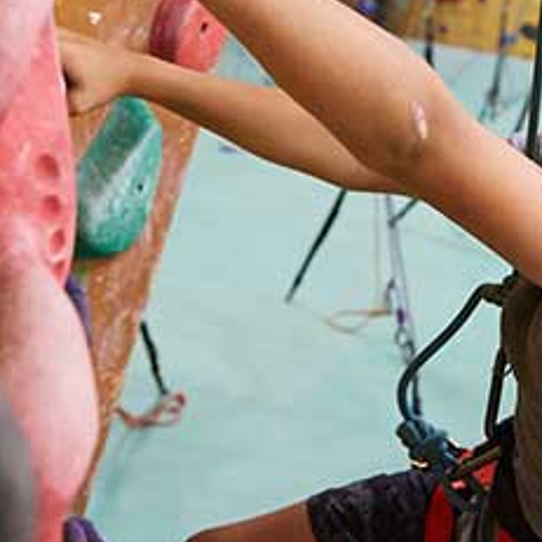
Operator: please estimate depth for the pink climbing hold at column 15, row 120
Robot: roughly 1956 millimeters
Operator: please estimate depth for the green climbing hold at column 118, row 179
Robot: roughly 2691 millimeters
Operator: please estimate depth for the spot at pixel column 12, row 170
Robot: roughly 1943 millimeters
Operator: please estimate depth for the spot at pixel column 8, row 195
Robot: roughly 1929 millimeters
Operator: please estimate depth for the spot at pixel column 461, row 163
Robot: roughly 2276 millimeters
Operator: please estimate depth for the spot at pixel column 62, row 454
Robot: roughly 1753 millimeters
